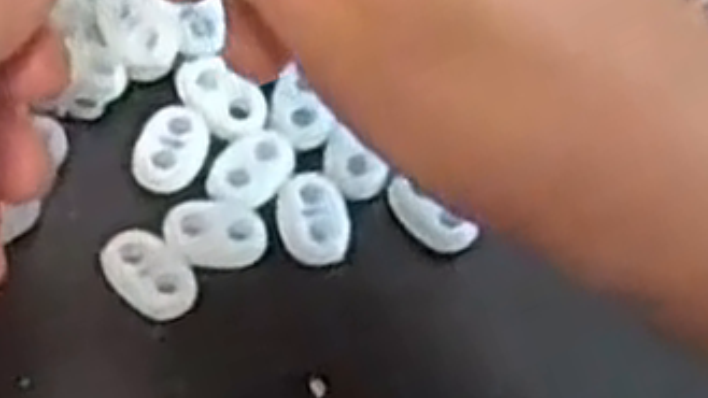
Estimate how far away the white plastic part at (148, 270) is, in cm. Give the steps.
Endpoints: (109, 240), (189, 312)
Physical size ≈ 2.3 cm
Apparent size = √((189 − 109)² + (312 − 240)²) = 108 px
Focal length ≈ 1620 px
Depth = focal length × physical size ÷ apparent size = 1620 × 2.3 ÷ 108 = 34.5 cm
